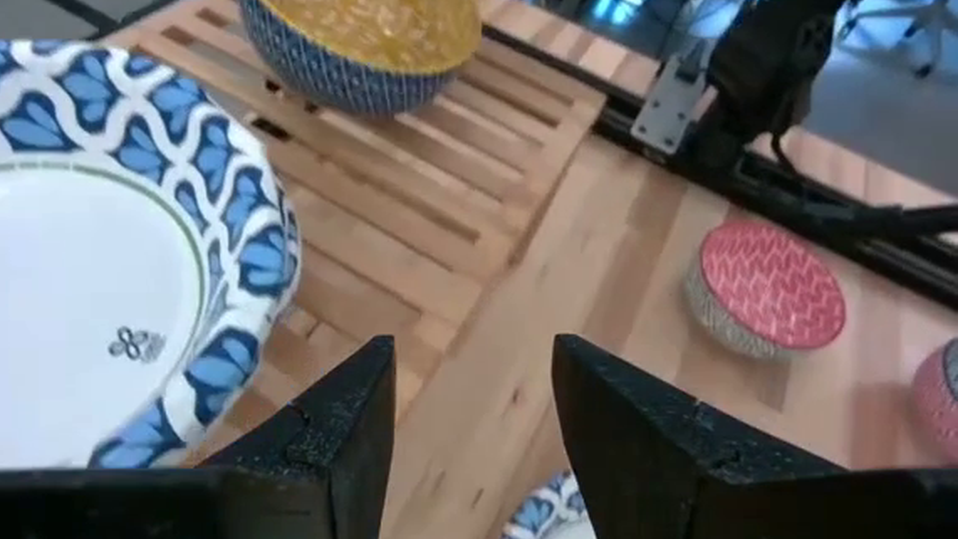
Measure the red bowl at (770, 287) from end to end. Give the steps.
True span ≈ 12.6 cm
Edge pixels: (695, 258), (842, 332)
Apparent span = √((842 - 695)² + (332 - 258)²) = 165 px
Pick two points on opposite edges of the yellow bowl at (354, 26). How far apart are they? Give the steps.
True span ≈ 11.9 cm
Edge pixels: (249, 36), (480, 36)
Apparent span = 480 - 249 = 231 px
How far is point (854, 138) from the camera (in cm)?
262.3
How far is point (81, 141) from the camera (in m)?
0.216
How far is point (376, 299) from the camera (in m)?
0.243
